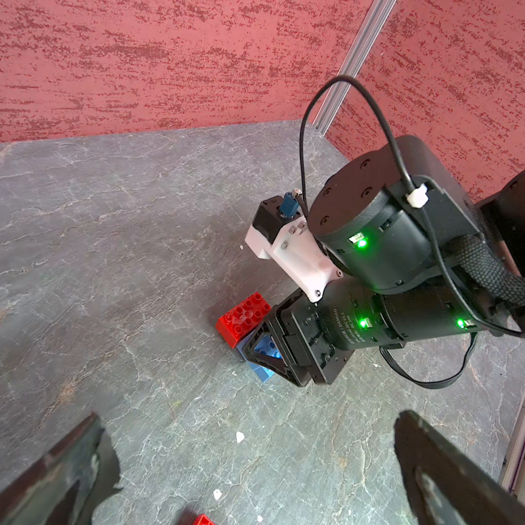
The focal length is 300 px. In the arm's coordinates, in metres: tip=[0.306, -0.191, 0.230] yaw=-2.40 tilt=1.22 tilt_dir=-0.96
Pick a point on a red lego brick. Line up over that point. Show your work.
Red lego brick: pixel (235, 325)
Spot straight below the gripper: (165, 497)
Error right in the image ≈ 0.044 m
Error up in the image ≈ 0.141 m
Image right, in the arm's axes = (cos(yaw), sin(yaw)) = (cos(-2.40), sin(-2.40)) = (-0.737, -0.675)
Image up, in the arm's axes = (-sin(yaw), cos(yaw)) = (0.675, -0.737)
Move = error right × image right + error up × image up = 0.044 × (-0.737, -0.675) + 0.141 × (0.675, -0.737) = (0.063, -0.134) m
Target = tip + move = (0.306, -0.191) + (0.063, -0.134) = (0.369, -0.325) m
Length of the move = √(0.063² + (-0.134)²) = 0.148 m
Lined up to begin with (within 0.02 m)? 0.148 ≥ 0.02, so no
